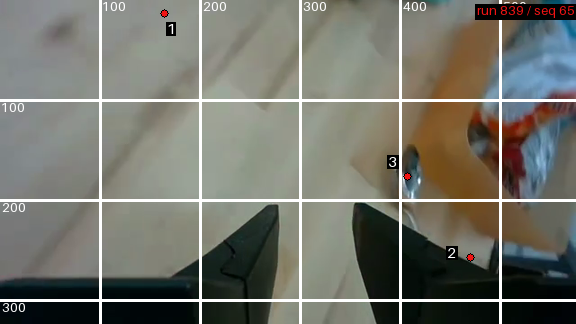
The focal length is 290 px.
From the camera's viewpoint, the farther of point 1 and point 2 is point 2.
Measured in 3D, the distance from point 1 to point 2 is 0.377 m.
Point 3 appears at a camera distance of 0.271 m.
